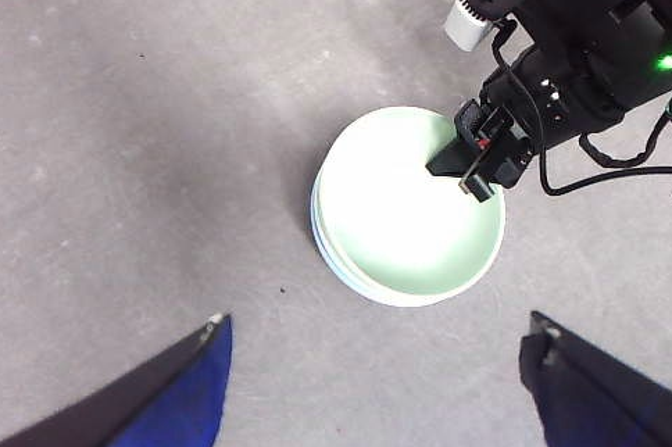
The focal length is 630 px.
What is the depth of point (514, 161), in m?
0.410
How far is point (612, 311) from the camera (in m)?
0.510
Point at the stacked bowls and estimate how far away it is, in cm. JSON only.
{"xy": [404, 214], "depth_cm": 46.0}
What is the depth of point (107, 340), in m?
0.456
